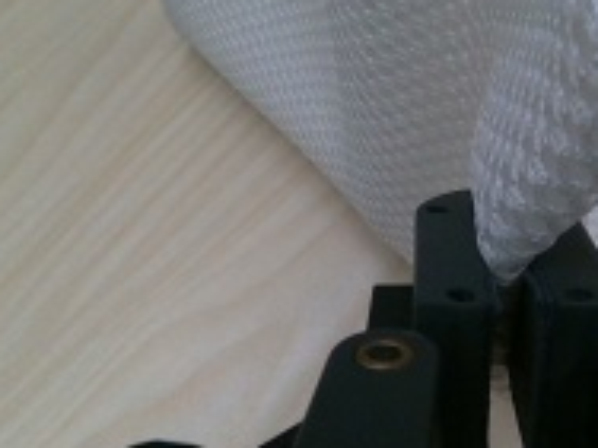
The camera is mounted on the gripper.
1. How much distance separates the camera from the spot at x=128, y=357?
Approx. 20.9 centimeters
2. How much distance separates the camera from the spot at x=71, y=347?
Approx. 21.5 centimeters
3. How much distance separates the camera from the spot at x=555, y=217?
Approx. 8.3 centimeters
